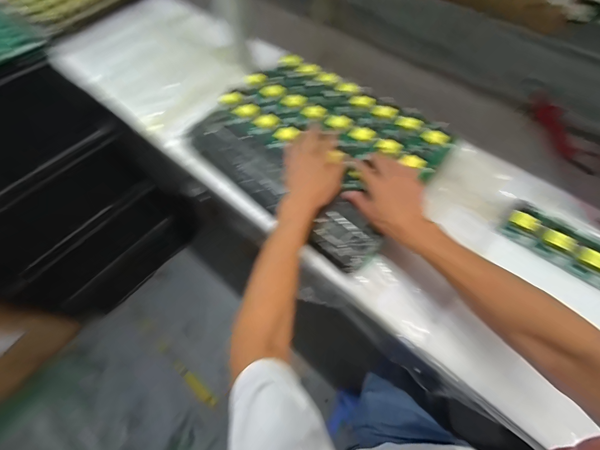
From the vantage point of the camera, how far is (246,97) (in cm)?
61.8

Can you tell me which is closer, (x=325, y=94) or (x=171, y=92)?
(x=325, y=94)

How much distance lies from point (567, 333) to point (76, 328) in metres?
1.511

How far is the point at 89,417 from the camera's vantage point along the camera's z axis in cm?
100.6

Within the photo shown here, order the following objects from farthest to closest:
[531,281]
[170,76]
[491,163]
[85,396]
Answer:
[85,396]
[170,76]
[491,163]
[531,281]

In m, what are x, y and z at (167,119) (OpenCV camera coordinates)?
(-0.357, -0.283, 0.734)

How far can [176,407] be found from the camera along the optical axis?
3.566ft

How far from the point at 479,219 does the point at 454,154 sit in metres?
0.158

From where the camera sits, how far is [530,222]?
0.488 m

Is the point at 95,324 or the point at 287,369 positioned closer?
the point at 287,369

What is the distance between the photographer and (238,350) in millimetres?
309

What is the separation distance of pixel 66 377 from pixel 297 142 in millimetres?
1241

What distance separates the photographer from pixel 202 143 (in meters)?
0.590

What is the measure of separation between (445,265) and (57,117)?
0.854m

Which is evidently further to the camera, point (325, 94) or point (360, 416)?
point (325, 94)

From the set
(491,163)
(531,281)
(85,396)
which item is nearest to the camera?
(531,281)

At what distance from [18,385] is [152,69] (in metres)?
1.613

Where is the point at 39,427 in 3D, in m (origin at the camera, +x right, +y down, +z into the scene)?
(-1.062, 0.824, 1.109)

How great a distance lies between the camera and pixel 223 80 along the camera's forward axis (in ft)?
2.373

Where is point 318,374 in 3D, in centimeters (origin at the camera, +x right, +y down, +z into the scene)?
(7.2, 59.8, 108.6)

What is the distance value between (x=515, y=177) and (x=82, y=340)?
155.0cm

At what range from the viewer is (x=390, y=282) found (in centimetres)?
47.0

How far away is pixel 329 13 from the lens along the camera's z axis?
87.4 cm
